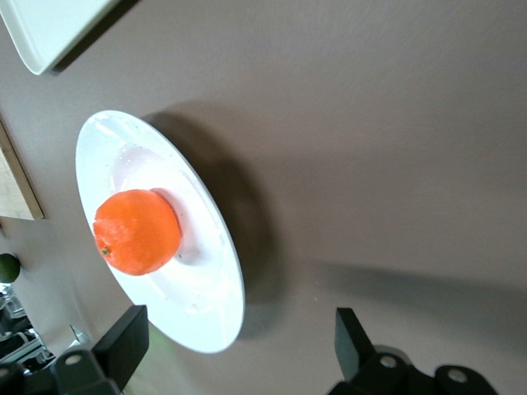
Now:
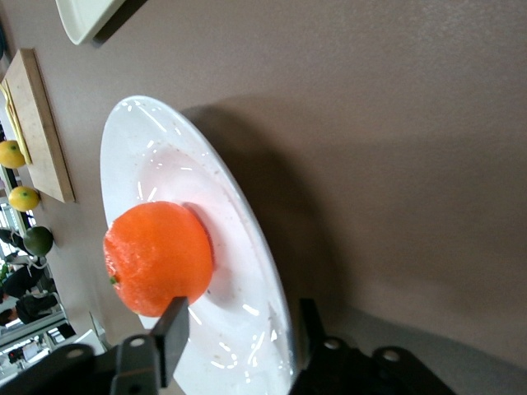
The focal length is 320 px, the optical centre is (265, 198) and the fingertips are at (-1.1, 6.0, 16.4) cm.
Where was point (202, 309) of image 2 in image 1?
[176, 270]
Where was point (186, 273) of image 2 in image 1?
[160, 235]
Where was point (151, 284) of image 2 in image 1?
[136, 246]
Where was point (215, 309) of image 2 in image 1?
[186, 268]
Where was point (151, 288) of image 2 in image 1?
[135, 249]
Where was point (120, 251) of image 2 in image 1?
[108, 226]
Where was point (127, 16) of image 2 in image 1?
[84, 48]
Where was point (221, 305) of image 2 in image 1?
[190, 264]
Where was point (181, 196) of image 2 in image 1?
[148, 182]
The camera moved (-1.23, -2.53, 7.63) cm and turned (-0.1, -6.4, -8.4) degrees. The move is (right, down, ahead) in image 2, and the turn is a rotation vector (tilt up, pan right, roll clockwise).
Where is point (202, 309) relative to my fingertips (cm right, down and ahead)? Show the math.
Same point in image 1: (176, 270)
Lens distortion: small
Without the rotation = (176, 270) rotated by (0.1, 6.4, 8.4) degrees = (204, 257)
Parallax in y = 257 - 309 = -52 px
Pixels from centre = 257 - 198 = 59 px
Depth = (focal length × move down - pixels from centre × move ahead) / parallax = (320 × (-2.53) - 59 × 7.63) / (-52) = (-809.6 - 450.17) / (-52) = -1259.77 / (-52) = 24.2 cm
Right of the camera = (x - centre x) × depth / focal length = (202 - 265) × 24.2 / 320 = -4.8 cm
Down from the camera = (y - centre y) × depth / focal length = (309 - 198) × 24.2 / 320 = 8.4 cm
Offset = (right, down, depth) - fingertips = (-4.8, 8.4, 24.2) - (-1.1, 6.0, 16.4) = (-3.7, 2.4, 7.8) cm
Between the fingers? no
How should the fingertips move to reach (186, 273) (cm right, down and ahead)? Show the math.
Same point in image 1: (160, 235)
Lens distortion: small
Without the rotation = (160, 235) rotated by (0.1, 6.4, 8.4) degrees = (194, 221)
Parallax in y = 221 - 273 = -52 px
Pixels from centre = 221 - 198 = 23 px
Depth = (focal length × move down - pixels from centre × move ahead) / parallax = (320 × (-2.53) - 23 × 7.63) / (-52) = (-809.6 - 175.49) / (-52) = -985.09 / (-52) = 18.9 cm
Right of the camera = (x - centre x) × depth / focal length = (186 - 265) × 18.9 / 320 = -4.7 cm
Down from the camera = (y - centre y) × depth / focal length = (273 - 198) × 18.9 / 320 = 4.4 cm
Offset = (right, down, depth) - fingertips = (-4.7, 4.4, 18.9) - (-1.1, 6.0, 16.4) = (-3.6, -1.6, 2.5) cm
Between the fingers? no
